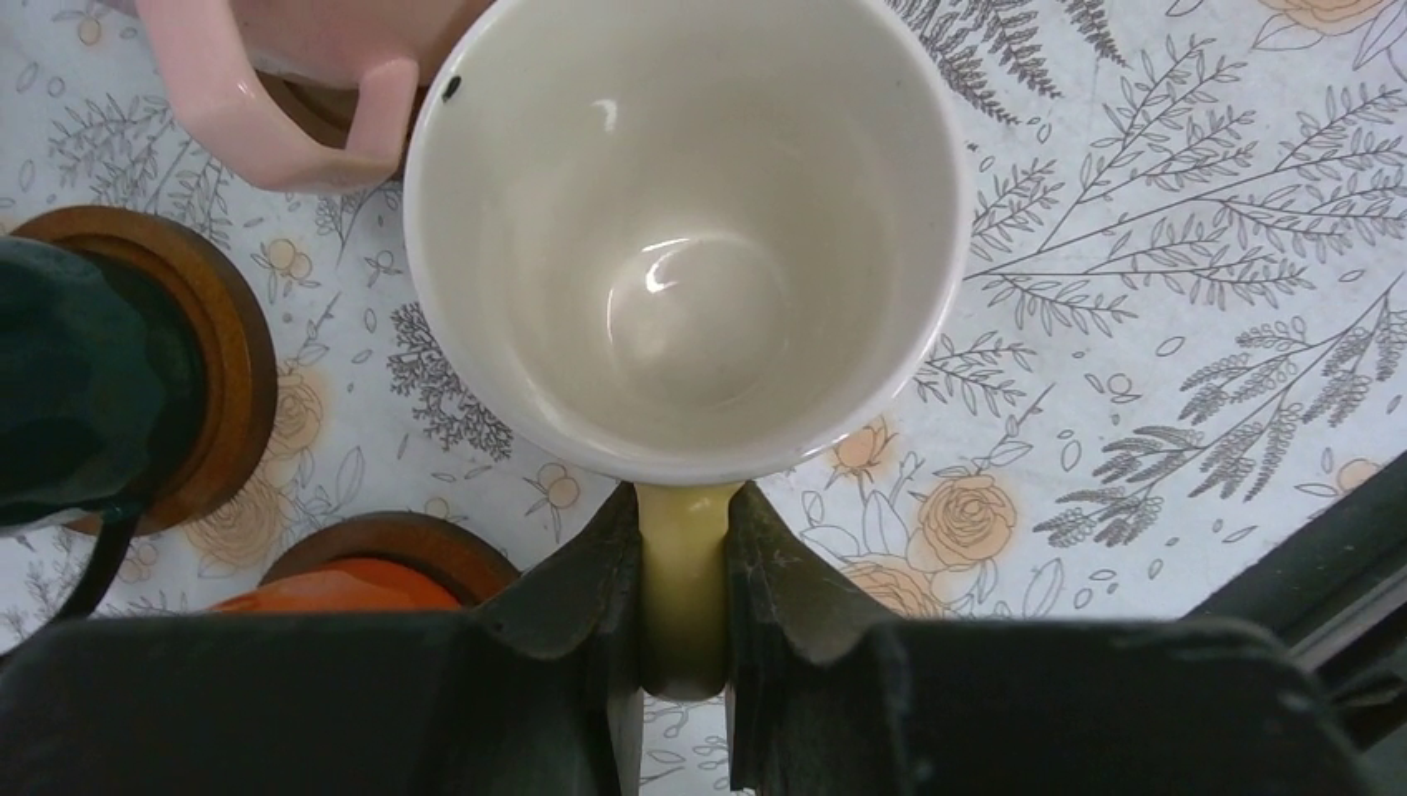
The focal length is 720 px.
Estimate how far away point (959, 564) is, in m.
0.210
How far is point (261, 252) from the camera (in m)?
0.232
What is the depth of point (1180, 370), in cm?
19.6
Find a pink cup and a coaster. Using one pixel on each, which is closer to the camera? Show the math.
Pink cup: pixel (369, 45), depth ~ 16.6 cm
Coaster: pixel (402, 538), depth ~ 22.6 cm
Depths: 16.6 < 22.6
Answer: pink cup
